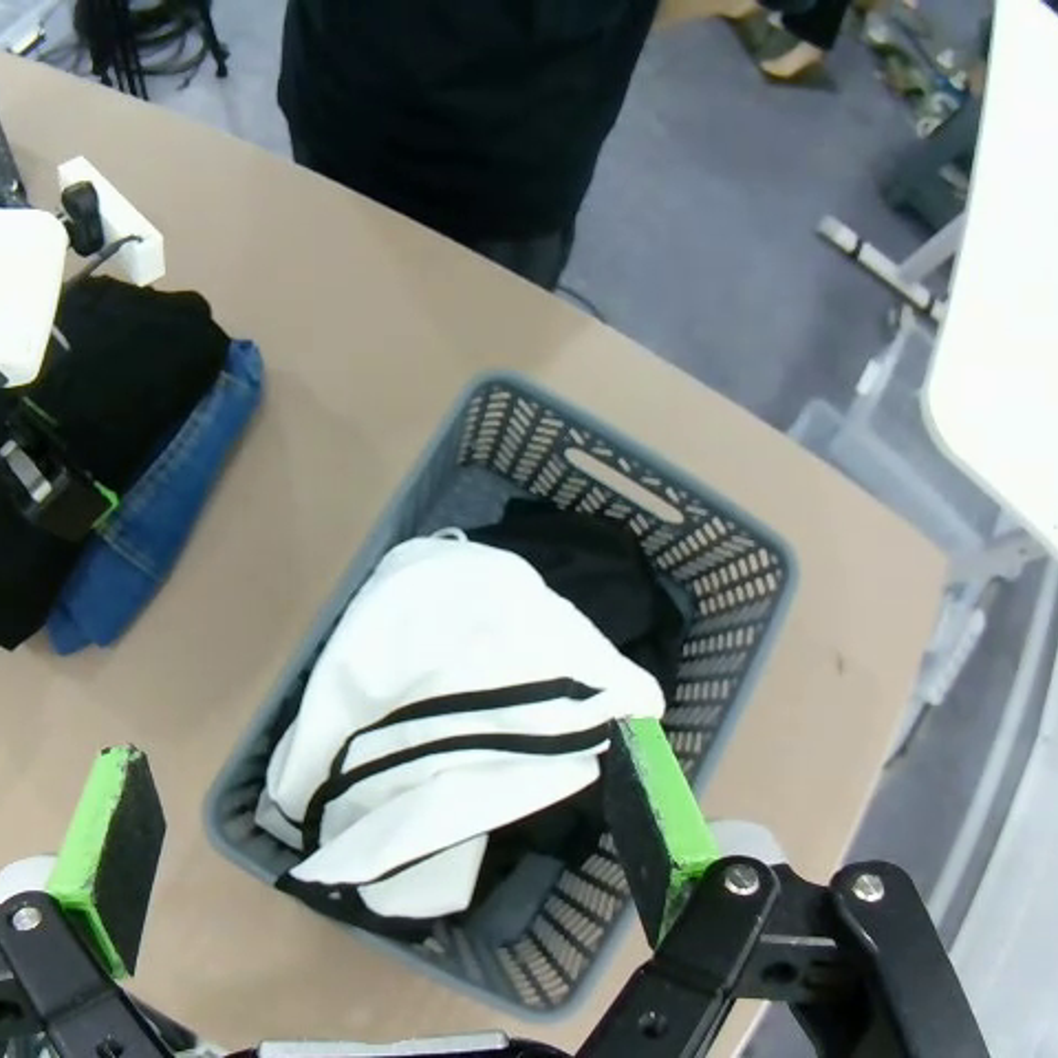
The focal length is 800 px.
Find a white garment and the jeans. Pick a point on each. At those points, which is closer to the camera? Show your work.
White garment: at (450, 618), depth ≈ 39.8 cm
Jeans: at (133, 556), depth ≈ 47.7 cm
Comparison: 39.8 < 47.7
Closer: white garment
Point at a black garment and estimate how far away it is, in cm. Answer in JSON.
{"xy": [459, 111], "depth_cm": 57.7}
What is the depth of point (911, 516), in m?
1.443
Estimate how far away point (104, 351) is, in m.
0.447
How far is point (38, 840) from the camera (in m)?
0.479
